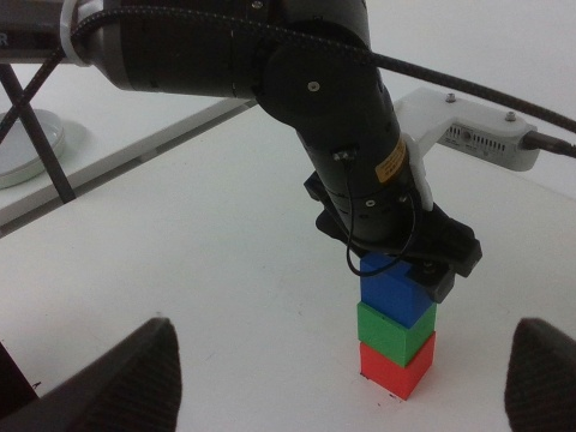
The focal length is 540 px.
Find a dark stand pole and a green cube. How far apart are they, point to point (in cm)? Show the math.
Dark stand pole: pixel (35, 127), depth ≈ 66.5 cm
Green cube: pixel (399, 341), depth ≈ 44.9 cm
Gap across the image ≈ 45.9 cm
Depth gap = 66.5 - 44.9 = 21.6 cm
Distance = √(gap across the image² + depth gap²) = √(45.9² + 21.6²) = 50.7 cm
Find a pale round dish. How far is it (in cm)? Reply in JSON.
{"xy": [15, 167], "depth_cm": 77.5}
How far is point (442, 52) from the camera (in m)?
0.718
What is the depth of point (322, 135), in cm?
27.4
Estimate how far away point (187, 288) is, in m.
0.624
